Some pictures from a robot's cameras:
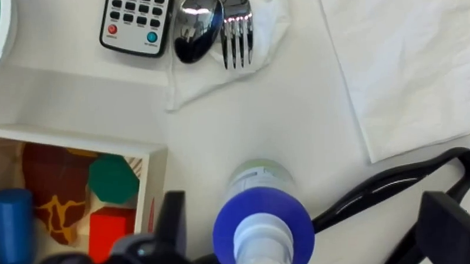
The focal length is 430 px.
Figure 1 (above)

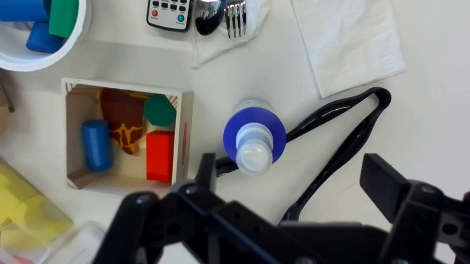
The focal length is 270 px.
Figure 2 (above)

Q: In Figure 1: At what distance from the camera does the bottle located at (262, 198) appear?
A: I'd say 21.3 cm.
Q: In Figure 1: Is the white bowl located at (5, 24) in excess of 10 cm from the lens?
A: yes
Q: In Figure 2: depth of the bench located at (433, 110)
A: Looks like 34.2 cm.
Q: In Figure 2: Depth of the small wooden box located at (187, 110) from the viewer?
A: That's 32.7 cm.
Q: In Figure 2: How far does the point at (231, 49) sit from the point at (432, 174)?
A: Roughly 31.0 cm in a straight line.
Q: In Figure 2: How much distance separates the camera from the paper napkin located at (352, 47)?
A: Depth: 33.0 cm.
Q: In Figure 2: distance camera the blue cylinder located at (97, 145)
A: The camera is 33.4 cm from the blue cylinder located at (97, 145).
